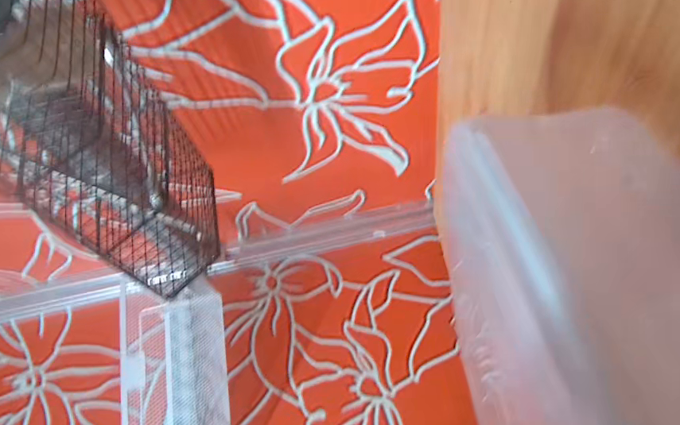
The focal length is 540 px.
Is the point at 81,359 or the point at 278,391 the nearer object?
the point at 278,391

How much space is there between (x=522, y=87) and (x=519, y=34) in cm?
2.7

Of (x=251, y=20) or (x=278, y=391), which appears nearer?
(x=251, y=20)

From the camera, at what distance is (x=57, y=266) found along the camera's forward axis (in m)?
0.890

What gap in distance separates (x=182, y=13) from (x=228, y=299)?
488mm

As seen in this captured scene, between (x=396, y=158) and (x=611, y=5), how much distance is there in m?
0.592

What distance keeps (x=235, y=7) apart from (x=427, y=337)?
52.6 centimetres

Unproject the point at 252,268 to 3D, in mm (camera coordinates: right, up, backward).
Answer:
(-131, -85, -923)

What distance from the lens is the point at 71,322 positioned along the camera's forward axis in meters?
0.934

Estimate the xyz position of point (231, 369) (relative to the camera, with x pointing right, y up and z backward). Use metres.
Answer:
(-0.154, -0.224, -0.864)

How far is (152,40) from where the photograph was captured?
54.6cm

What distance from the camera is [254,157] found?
72.3 centimetres

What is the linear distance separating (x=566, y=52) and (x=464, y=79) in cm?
22.6

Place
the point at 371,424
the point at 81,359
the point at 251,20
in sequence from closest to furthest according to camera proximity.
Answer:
1. the point at 251,20
2. the point at 371,424
3. the point at 81,359

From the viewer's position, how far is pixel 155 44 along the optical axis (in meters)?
0.551

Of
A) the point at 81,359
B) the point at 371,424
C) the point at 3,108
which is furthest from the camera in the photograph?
the point at 81,359

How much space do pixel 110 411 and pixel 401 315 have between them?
1.450 feet

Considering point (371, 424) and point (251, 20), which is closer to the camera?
point (251, 20)

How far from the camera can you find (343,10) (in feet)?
1.752

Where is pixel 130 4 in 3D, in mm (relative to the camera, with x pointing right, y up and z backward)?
(-170, 165, -509)

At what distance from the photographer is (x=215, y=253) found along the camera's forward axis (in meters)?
0.613

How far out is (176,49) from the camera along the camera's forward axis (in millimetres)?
558

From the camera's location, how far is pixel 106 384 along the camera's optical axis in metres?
0.884
